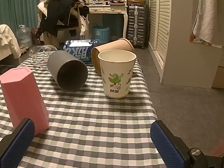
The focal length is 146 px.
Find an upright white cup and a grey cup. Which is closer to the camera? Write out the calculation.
Upright white cup: pixel (118, 74), depth ≈ 25.3 cm
Grey cup: pixel (67, 71), depth ≈ 35.1 cm
Comparison: 25.3 < 35.1
Answer: upright white cup
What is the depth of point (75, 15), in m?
1.789
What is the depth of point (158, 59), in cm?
158.0
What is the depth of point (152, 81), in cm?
135.8
